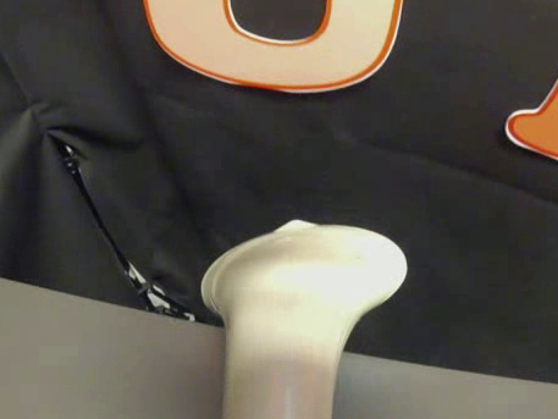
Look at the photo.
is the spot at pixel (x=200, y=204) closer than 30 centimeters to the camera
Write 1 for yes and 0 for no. 0
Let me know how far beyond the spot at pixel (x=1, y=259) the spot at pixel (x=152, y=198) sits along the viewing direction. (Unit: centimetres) 16.0
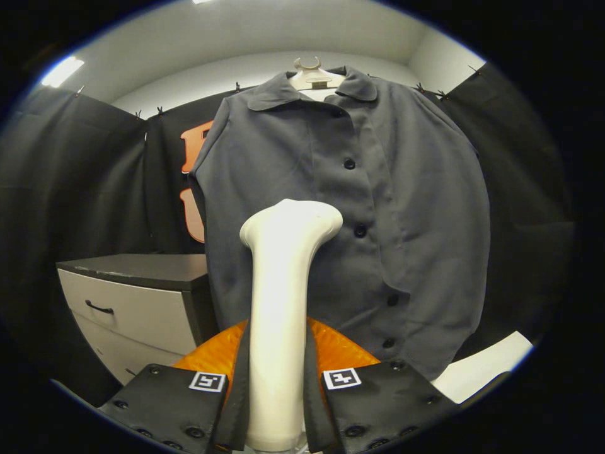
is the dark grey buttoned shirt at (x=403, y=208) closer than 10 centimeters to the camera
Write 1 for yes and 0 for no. 0
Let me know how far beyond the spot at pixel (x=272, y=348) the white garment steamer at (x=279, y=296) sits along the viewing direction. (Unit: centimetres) 2.7
